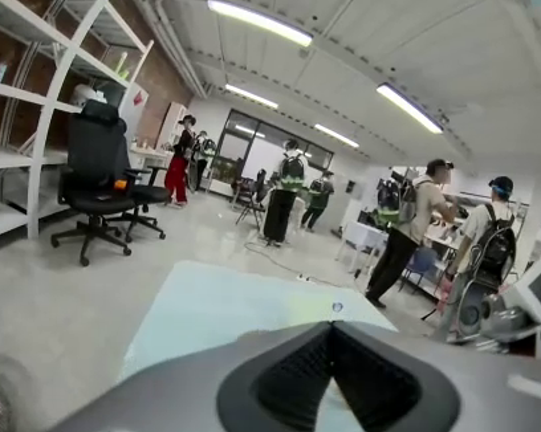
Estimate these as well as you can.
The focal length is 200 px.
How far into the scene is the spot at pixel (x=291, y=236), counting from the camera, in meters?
3.472 meters

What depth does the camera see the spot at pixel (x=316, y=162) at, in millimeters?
4957 millimeters

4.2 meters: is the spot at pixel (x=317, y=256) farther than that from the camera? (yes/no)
No

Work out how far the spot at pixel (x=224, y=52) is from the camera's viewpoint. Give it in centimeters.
317.5 centimeters

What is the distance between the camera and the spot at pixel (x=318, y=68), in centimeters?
268.5 centimeters

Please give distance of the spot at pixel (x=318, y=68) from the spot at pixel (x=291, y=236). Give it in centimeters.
281.9 centimeters

